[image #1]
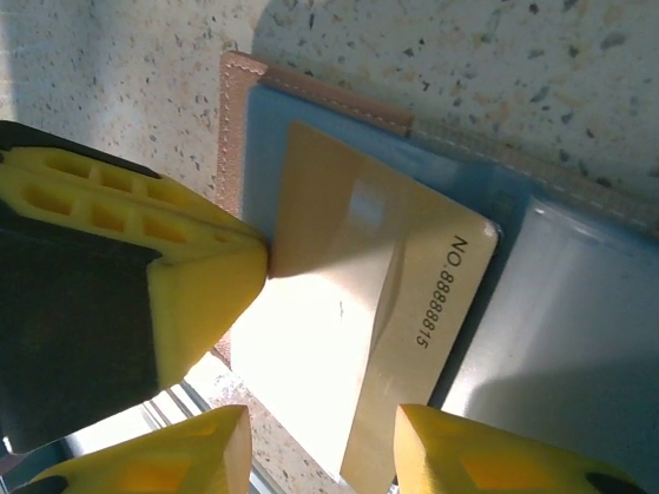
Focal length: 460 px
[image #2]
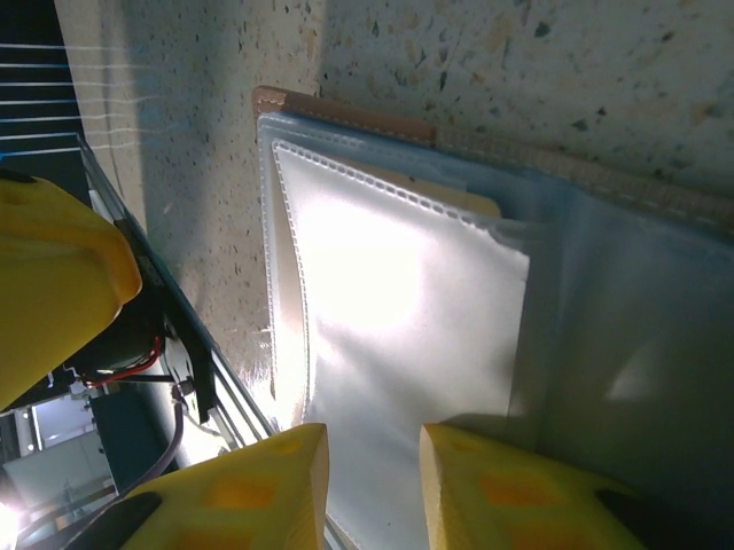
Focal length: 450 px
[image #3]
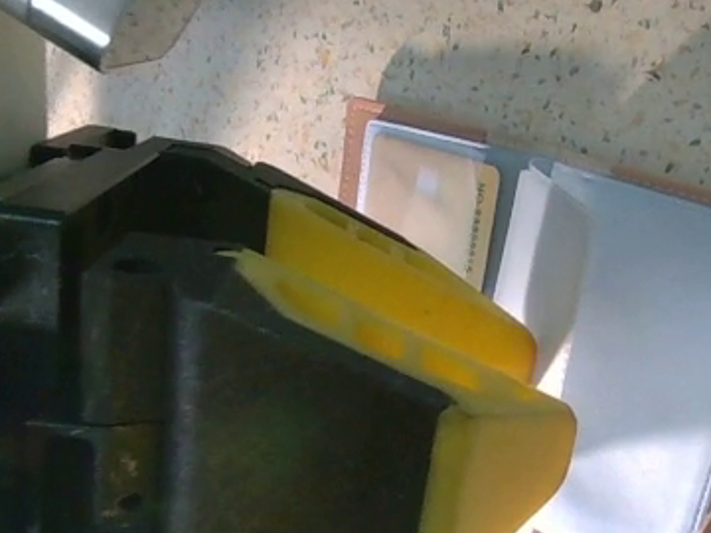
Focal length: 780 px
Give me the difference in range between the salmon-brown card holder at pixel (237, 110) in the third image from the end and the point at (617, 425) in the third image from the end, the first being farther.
The gap is 0.054 m.

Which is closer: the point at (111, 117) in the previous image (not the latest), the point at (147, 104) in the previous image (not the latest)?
The point at (147, 104) in the previous image (not the latest), I think.

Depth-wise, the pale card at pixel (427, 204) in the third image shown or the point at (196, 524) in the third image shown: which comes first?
Should be the point at (196, 524) in the third image shown.

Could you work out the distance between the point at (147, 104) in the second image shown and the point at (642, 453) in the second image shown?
About 0.263 m apart.

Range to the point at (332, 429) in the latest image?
0.097 m, roughly.

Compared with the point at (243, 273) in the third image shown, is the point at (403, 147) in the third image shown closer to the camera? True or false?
false

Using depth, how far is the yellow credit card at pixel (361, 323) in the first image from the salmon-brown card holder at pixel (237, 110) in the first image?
0.068 m or so.

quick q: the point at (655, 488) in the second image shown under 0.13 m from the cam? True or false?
true

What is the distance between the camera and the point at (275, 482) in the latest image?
Roughly 0.099 m from the viewpoint.

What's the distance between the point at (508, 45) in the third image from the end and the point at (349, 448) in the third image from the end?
0.096 m or so.

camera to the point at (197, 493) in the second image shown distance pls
That's 0.064 m.

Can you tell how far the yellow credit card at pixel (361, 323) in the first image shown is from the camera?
It's about 0.102 m away.

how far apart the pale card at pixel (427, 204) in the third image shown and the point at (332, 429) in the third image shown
I'd say 0.132 m.

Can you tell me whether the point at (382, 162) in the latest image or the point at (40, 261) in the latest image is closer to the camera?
The point at (40, 261) in the latest image is closer to the camera.

